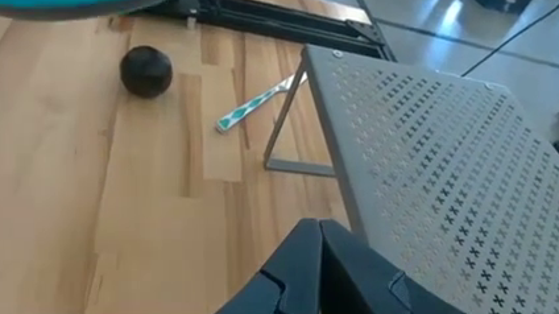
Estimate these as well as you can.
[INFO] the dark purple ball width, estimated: 2.2 in.
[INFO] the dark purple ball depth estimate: 18.5 in.
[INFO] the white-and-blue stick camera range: 21.2 in.
